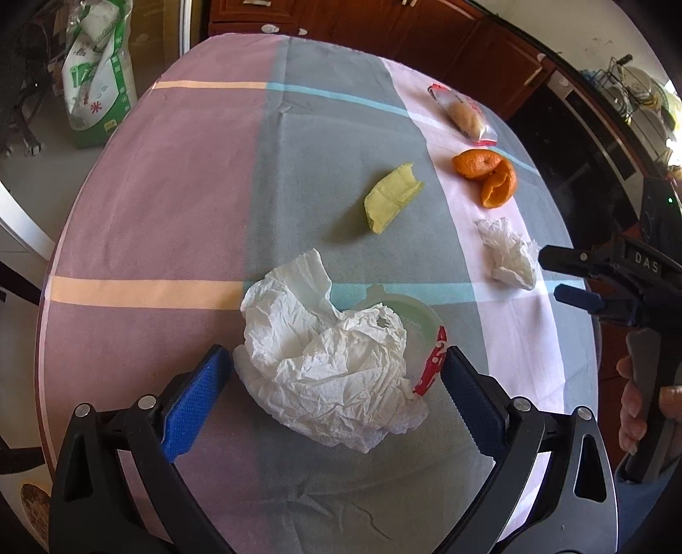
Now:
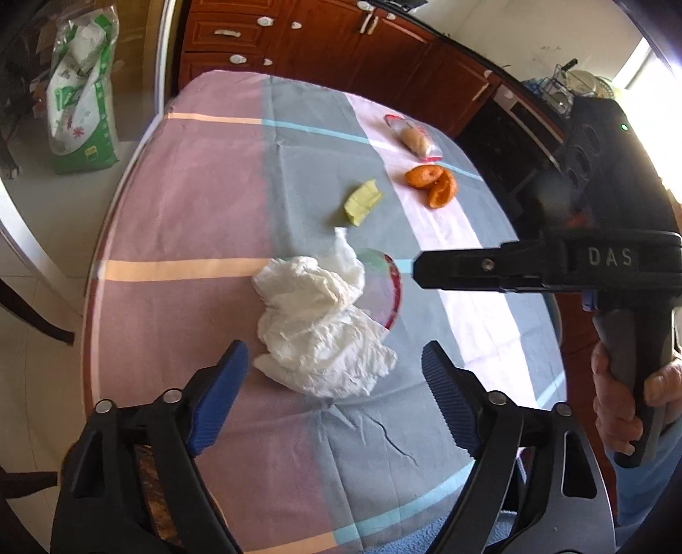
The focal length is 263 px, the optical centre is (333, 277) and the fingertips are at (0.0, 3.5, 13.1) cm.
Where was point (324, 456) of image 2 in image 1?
[287, 541]
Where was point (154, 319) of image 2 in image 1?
[93, 357]
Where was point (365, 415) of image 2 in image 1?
[349, 503]
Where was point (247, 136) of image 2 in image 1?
[243, 103]
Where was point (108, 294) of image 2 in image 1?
[52, 319]
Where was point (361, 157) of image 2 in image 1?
[396, 133]
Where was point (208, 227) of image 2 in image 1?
[164, 233]
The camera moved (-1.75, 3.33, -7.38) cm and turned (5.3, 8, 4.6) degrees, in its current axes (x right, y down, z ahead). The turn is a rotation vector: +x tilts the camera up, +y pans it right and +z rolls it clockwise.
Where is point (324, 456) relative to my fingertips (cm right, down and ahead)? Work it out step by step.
Match in image 1: (287, 541)
Lens distortion: too large to triangulate
Estimated depth ≈ 14.1 cm
Right of the camera ≈ -0.6 cm
Down from the camera ≈ 11.6 cm
From the fingertips = (right, down, depth) − fingertips = (-0.6, 11.6, 14.1) − (0.0, 3.5, 13.1) = (-0.6, 8.1, 1.0) cm
Between the fingers? no
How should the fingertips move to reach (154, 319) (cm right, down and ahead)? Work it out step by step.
Match in image 1: (93, 357)
Lens distortion: too large to triangulate
Estimated depth ≈ 14.1 cm
Right of the camera ≈ -11.7 cm
Down from the camera ≈ 2.8 cm
From the fingertips = (right, down, depth) − fingertips = (-11.7, 2.8, 14.1) − (0.0, 3.5, 13.1) = (-11.7, -0.7, 1.0) cm
Between the fingers? no
